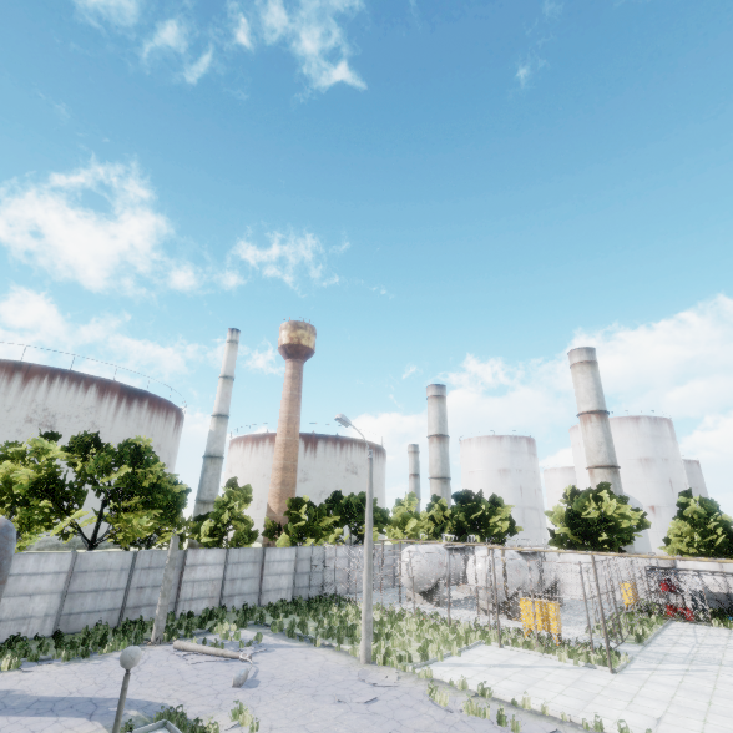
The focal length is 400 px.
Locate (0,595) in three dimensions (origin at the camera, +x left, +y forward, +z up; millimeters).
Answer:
(6097, 6578, -3832)

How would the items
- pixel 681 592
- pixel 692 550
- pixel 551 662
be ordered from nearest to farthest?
1. pixel 551 662
2. pixel 681 592
3. pixel 692 550

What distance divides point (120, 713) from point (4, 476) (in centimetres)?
2595

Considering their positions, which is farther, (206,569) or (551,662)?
(206,569)

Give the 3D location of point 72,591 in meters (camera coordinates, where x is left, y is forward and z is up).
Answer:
(14.84, 19.97, -11.43)

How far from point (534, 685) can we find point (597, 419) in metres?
76.0

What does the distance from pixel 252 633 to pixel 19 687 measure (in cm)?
978

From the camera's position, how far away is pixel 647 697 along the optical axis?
14081 mm

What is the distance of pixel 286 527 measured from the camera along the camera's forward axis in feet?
116

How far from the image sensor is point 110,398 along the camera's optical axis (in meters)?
77.9

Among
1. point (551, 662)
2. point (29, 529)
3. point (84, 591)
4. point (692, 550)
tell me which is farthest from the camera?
point (692, 550)

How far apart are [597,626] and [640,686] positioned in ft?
26.6

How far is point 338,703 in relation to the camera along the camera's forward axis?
1286cm

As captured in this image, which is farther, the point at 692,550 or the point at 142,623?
the point at 692,550

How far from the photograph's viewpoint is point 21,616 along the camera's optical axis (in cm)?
1846

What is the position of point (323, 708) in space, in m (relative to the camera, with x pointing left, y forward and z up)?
(1.37, 12.49, -10.85)

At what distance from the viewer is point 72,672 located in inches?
582

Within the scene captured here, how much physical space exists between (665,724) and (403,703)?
795 cm

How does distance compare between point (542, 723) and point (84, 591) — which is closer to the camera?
point (542, 723)

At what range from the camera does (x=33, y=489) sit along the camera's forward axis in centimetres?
2018

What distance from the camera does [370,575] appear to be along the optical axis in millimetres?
17846

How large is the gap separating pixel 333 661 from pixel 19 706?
10602 millimetres

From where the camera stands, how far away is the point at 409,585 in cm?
2925
